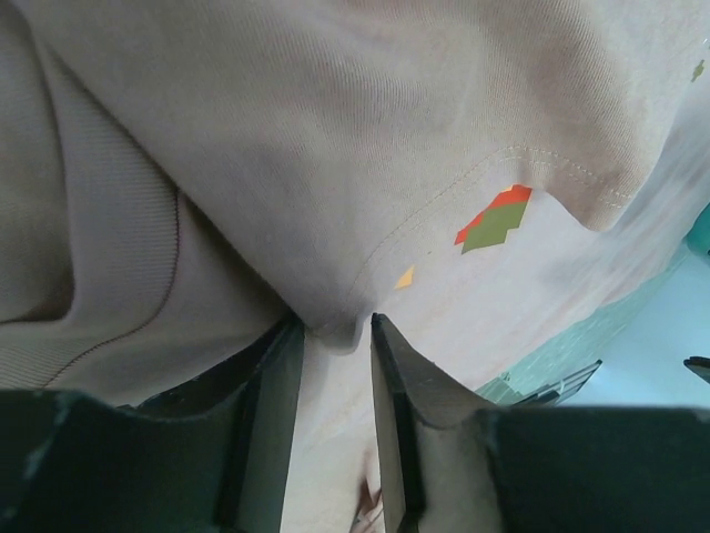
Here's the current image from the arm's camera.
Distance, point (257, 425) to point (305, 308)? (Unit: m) Best guess: 0.061m.
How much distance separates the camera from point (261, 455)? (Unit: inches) Looks like 3.2in.
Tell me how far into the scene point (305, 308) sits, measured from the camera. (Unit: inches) 5.4in or so.
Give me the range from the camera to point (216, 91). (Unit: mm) That's 80mm.
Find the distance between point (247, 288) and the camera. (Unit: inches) Estimated at 4.9in.
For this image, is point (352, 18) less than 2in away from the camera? Nope
